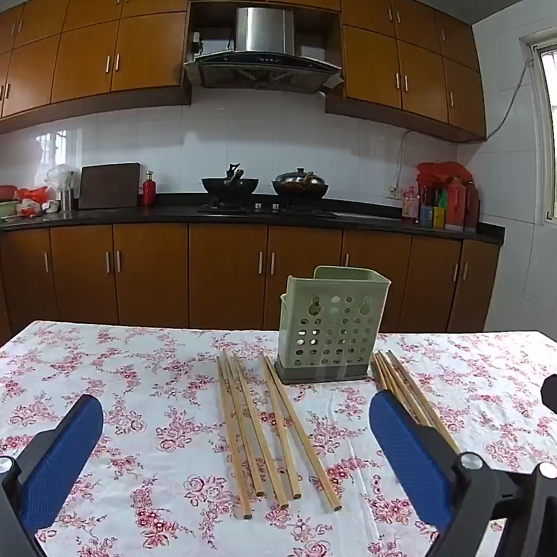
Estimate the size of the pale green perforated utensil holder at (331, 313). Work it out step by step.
Physical span ≈ 15.6 cm
Edges: (327, 381), (337, 267)
Apparent span = √((337 − 327)² + (381 − 267)²) = 114 px
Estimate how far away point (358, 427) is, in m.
0.321
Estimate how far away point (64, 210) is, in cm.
187.9
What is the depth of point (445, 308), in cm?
166.7
